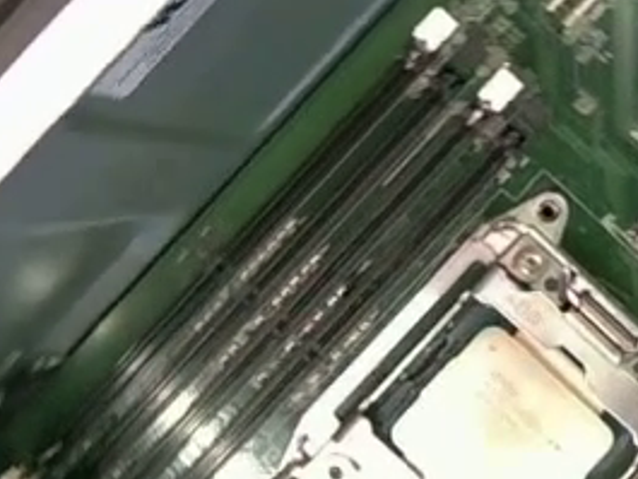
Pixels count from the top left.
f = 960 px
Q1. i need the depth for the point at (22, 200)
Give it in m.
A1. Somewhere near 0.141 m.

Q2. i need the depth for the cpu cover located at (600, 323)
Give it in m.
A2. Somewhere near 0.226 m.

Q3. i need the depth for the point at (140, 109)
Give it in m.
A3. Somewhere near 0.149 m.

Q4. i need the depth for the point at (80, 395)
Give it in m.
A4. Somewhere near 0.249 m.

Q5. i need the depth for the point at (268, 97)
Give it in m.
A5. Somewhere near 0.213 m.

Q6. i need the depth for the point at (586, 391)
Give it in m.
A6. Somewhere near 0.227 m.

